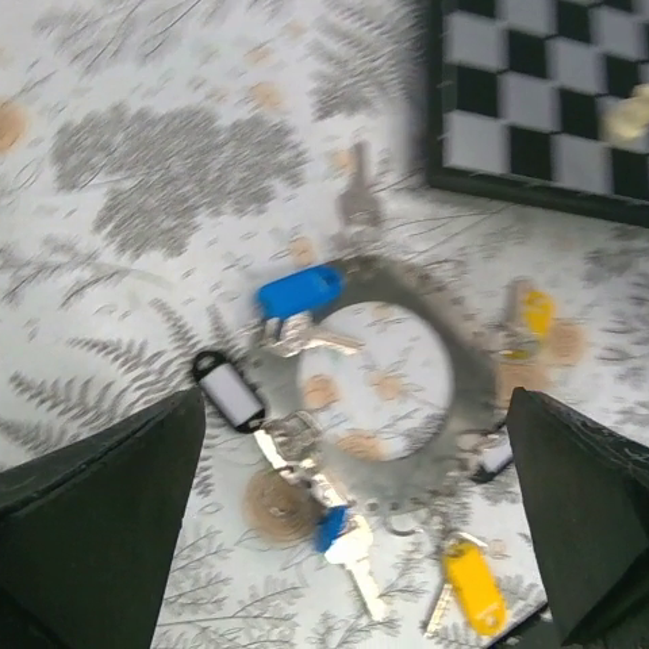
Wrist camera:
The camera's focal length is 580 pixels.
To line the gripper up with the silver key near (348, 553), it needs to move 0.004 metres to the left.
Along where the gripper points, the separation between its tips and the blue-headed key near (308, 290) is 0.128 metres.
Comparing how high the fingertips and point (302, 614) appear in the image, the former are higher.
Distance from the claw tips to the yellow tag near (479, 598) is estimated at 0.199 metres.
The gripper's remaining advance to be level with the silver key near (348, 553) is 0.016 metres.
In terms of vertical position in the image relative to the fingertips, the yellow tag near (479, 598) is further down.
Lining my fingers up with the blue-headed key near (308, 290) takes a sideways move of 0.025 metres to the left.
